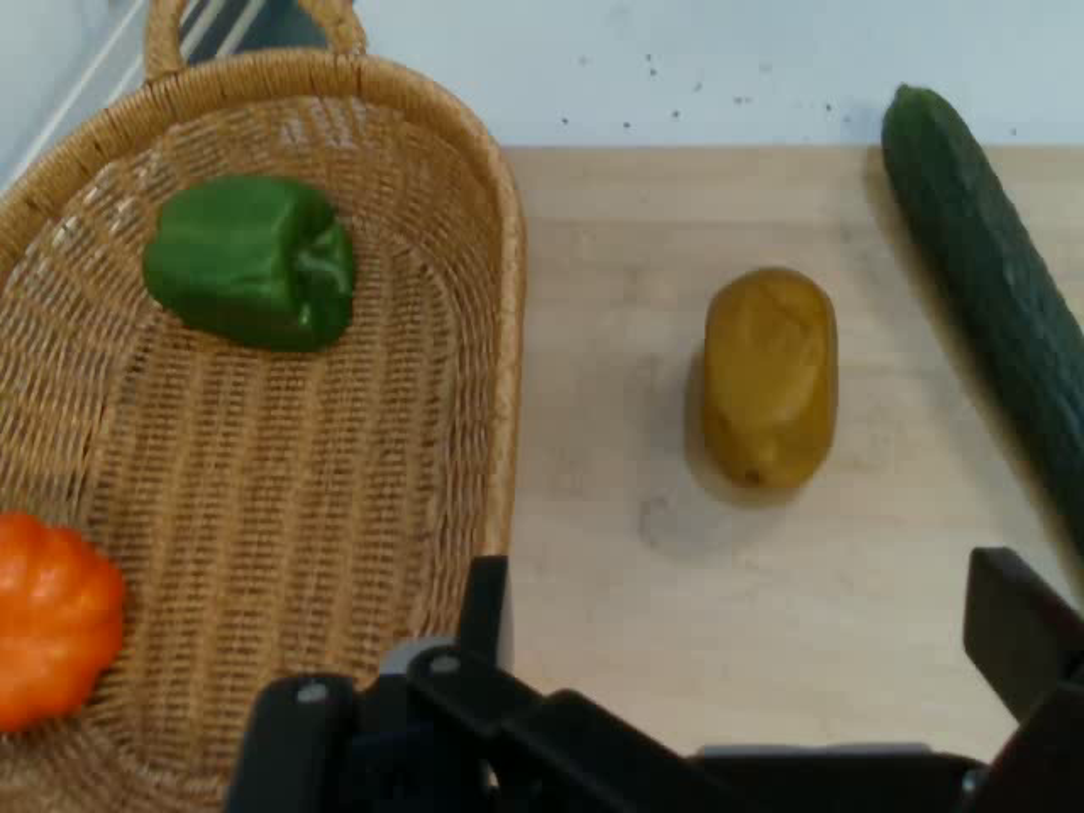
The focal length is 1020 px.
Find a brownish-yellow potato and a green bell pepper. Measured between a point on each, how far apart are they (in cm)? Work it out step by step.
Brownish-yellow potato: at (769, 375), depth ~ 38.0 cm
Green bell pepper: at (251, 261), depth ~ 43.6 cm
Offset in the image plane ~ 21.3 cm
Depth offset = 43.6 - 38.0 = 5.6 cm
Total distance = sqrt(offset in the image plane**2 + depth offset**2) = sqrt(21.3**2 + 5.6**2) = 22.0 cm
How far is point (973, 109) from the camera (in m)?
0.496
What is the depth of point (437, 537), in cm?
42.9
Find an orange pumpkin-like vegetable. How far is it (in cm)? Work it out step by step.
Position in the image: (49, 617)
Edge pixels: (63, 529), (63, 715)
Span in the image = 715 - 529 = 186 px
Physical span ~ 7.1 cm
Depth = focal length * physical span / span in the image = 1020 * 7.1 / 186 = 38.9 cm
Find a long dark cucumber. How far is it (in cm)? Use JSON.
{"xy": [995, 282], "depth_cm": 39.6}
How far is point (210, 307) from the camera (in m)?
0.453
